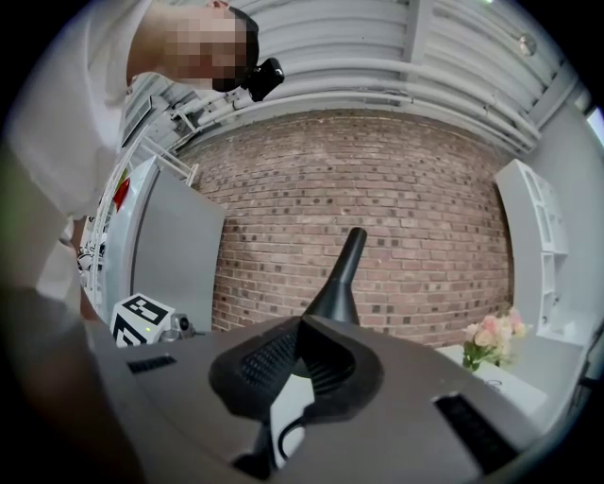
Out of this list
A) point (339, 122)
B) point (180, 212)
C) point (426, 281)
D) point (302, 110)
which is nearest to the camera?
point (180, 212)

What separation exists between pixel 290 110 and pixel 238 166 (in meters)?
0.756

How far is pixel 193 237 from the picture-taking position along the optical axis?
64.5 cm

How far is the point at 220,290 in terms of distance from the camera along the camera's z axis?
852 millimetres

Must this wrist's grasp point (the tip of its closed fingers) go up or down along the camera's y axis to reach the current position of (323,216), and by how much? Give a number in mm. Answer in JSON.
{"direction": "up", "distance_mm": 187}

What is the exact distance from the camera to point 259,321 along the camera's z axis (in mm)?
756

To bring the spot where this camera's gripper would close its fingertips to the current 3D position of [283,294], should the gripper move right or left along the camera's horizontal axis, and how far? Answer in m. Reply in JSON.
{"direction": "left", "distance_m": 0.100}

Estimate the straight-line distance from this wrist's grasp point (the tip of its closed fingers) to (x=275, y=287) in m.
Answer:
0.719

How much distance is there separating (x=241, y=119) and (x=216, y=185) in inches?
35.93

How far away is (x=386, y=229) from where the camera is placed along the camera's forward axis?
28.01 inches

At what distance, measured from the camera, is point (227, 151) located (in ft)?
3.737

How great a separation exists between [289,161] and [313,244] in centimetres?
62.8

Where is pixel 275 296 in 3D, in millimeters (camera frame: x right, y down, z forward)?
(-157, 313, 767)

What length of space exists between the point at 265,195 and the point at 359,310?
0.886 m

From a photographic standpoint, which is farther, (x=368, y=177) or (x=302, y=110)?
(x=302, y=110)

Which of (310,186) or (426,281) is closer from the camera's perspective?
(426,281)

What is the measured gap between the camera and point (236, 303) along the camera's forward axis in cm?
80.9

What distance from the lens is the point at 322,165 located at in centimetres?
87.7

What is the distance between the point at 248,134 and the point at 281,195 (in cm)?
84.4

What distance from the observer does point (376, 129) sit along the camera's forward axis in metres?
0.867

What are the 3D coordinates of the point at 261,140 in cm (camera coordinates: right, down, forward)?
(-35.5, -86.4, 106.4)

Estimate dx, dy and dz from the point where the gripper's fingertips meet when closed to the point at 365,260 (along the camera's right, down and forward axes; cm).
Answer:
(33.1, 4.9, 59.7)

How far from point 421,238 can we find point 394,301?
1.213 ft

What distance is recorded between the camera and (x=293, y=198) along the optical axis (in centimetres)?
86.6

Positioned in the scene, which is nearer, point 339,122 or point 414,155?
point 414,155

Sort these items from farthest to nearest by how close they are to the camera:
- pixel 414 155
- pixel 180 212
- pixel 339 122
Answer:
pixel 339 122 > pixel 414 155 > pixel 180 212

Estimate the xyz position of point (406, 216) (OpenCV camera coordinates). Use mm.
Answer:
(581, -139, 700)
